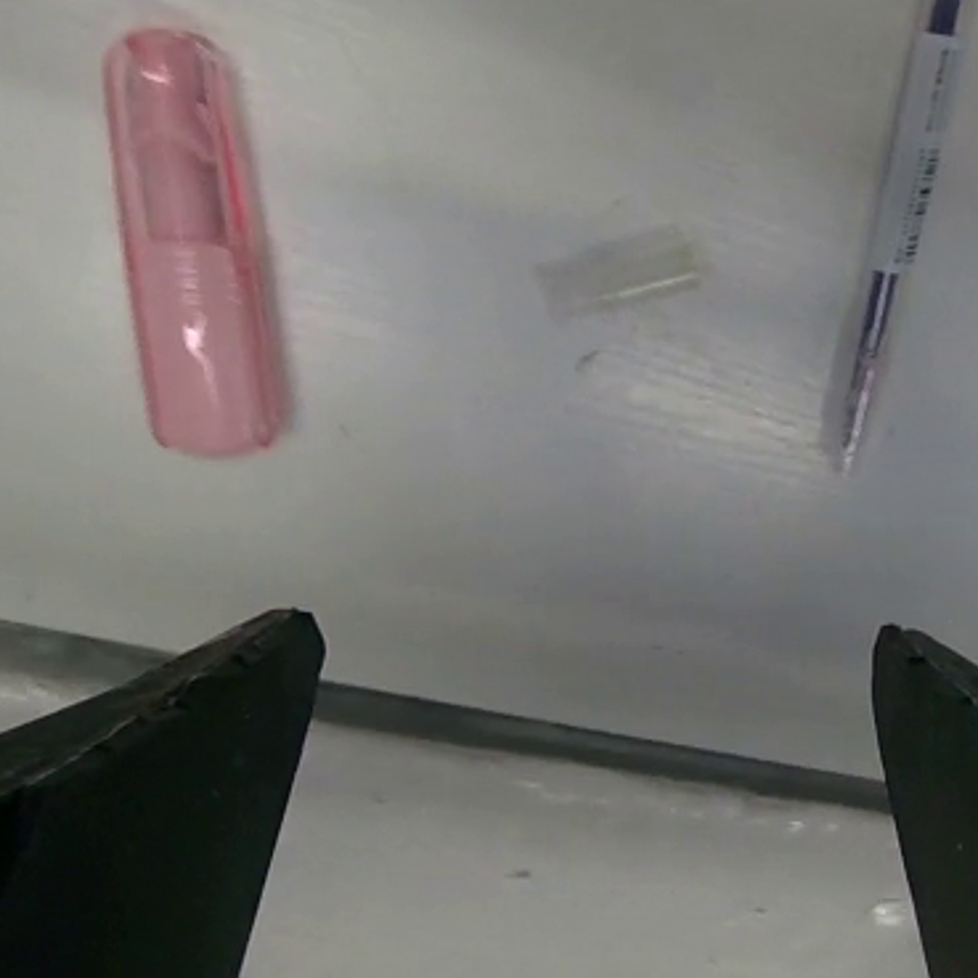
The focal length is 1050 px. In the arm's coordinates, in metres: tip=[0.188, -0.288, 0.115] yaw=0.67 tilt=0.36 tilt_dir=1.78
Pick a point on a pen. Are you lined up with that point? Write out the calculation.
Pen: at (910, 176)
Where the gripper would land: (532, 357)
Error right in the picture ≈ 0.081 m
Error up in the picture ≈ 0.039 m
Picture right, in the arm's axes = (cos(yaw), sin(yaw)) = (cos(0.67), sin(0.67)) = (0.784, 0.621)
Picture up, in the arm's axes = (-sin(yaw), cos(yaw)) = (-0.621, 0.784)
Move = error right * picture right + error up * picture up = 0.081 * (0.784, 0.621) + 0.039 * (-0.621, 0.784) = (0.039, 0.081) m
Goal = tip + move = (0.188, -0.288) + (0.039, 0.081) = (0.227, -0.207) m
Distance to move = sqrt(0.039^2 + 0.081^2) = 0.090 m
Lined up (within 0.02 m)? 0.090 >= 0.02, so no
